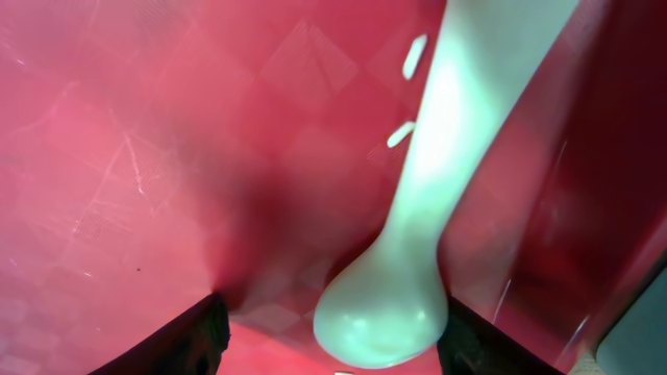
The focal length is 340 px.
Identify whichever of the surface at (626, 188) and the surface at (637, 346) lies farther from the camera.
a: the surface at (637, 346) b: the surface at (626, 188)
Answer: a: the surface at (637, 346)
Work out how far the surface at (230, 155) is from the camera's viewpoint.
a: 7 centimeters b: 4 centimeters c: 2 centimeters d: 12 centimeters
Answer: a: 7 centimeters
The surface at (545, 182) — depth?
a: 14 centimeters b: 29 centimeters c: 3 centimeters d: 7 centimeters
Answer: d: 7 centimeters
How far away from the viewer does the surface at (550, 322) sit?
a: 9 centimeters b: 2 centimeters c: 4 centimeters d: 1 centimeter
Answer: a: 9 centimeters
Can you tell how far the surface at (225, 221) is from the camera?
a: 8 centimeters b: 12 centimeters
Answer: a: 8 centimeters
